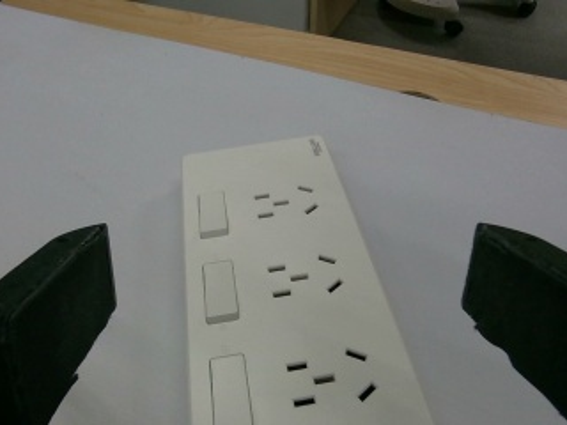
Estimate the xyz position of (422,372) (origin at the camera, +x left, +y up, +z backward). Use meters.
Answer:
(-0.059, -0.069, -0.170)

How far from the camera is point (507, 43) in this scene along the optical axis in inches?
58.89

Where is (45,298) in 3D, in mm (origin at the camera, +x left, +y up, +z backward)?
(41, -15, -63)

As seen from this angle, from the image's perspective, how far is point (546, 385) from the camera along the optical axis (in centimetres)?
7.8

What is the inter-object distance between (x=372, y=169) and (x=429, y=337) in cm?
10.7

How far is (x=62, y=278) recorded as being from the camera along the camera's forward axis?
68 mm

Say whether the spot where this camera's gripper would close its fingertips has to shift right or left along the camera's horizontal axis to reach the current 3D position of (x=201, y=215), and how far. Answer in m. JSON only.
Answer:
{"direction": "left", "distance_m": 0.042}

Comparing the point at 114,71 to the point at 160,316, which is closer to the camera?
the point at 160,316

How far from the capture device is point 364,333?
0.155 metres

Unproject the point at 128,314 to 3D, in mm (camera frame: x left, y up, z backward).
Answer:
(77, -51, -186)

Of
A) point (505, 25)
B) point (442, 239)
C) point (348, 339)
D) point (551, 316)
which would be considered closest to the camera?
point (551, 316)

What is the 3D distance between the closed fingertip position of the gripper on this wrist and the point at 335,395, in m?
0.068

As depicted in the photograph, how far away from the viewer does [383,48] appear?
0.374m

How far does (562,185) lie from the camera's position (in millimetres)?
235

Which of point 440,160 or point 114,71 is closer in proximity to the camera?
point 440,160

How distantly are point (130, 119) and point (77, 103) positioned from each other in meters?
0.056

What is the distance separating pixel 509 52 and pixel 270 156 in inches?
62.42

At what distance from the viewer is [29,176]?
0.815 ft

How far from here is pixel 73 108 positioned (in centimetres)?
29.4

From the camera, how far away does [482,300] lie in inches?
3.65

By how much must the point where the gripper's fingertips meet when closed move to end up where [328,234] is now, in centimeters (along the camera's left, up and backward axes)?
(-2.1, -0.4, -7.2)

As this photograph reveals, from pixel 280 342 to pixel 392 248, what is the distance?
0.088 metres

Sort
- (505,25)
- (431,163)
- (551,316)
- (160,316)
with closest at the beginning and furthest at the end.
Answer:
(551,316) → (160,316) → (431,163) → (505,25)

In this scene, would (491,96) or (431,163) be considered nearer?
(431,163)

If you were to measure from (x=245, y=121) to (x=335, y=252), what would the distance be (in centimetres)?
14.1

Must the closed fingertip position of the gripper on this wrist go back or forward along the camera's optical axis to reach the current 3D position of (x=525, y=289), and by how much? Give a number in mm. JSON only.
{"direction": "back", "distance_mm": 32}

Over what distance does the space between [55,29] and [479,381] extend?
46.6 centimetres
